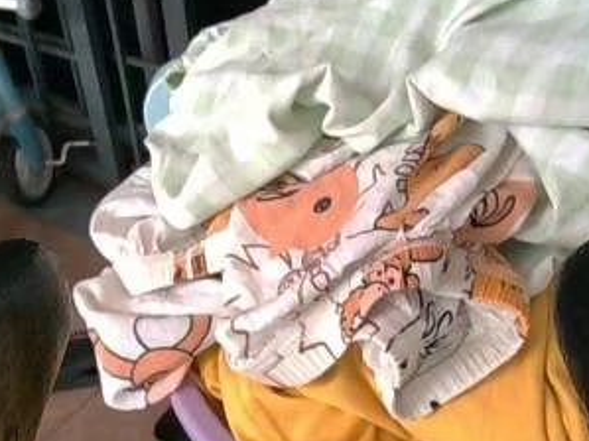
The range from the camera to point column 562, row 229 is 337 millimeters.
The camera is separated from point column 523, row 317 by 329 millimeters.
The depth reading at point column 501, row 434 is 325 millimeters.
